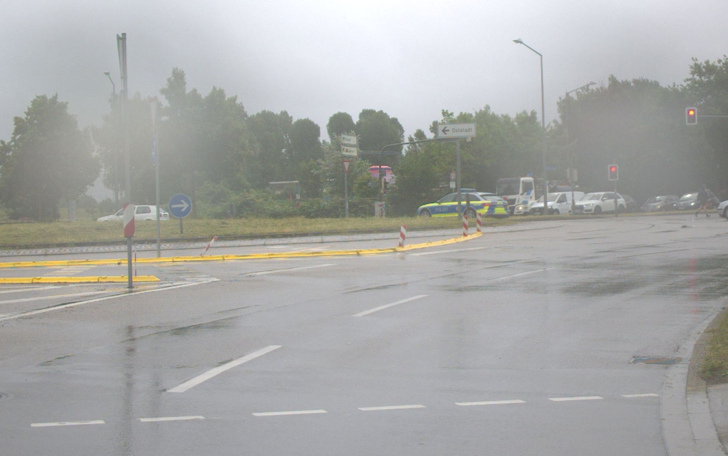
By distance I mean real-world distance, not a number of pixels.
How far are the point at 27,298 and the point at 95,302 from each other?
1205 millimetres

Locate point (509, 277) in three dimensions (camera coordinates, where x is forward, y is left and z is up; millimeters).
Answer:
(45526, -4666, -1572)

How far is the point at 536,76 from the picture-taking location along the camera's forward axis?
1769 inches

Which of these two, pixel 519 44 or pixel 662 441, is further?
pixel 519 44

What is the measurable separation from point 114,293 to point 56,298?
4.17ft

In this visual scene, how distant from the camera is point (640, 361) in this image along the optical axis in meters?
12.5

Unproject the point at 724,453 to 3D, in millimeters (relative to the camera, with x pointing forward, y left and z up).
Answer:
(8262, -2100, -1303)

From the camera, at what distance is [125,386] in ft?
68.8

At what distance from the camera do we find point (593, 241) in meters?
32.9

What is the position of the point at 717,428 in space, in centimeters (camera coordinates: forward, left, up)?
(897, -224, -126)

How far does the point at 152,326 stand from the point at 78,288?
122 centimetres

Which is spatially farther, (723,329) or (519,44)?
(519,44)

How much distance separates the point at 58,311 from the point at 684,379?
8.70 meters

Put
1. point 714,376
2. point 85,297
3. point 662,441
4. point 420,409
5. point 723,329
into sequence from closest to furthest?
point 662,441 → point 420,409 → point 714,376 → point 723,329 → point 85,297

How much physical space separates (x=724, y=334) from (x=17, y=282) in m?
12.2

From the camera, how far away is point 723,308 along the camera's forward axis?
1721cm

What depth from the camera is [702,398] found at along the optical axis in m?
10.5

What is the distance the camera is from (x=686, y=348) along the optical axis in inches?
518

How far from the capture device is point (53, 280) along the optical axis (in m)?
21.9

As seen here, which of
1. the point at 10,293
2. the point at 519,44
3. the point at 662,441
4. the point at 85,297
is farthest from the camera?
the point at 519,44

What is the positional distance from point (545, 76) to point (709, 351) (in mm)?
33457

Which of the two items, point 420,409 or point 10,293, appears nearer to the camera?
point 420,409

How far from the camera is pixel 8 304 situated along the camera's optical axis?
59.5ft
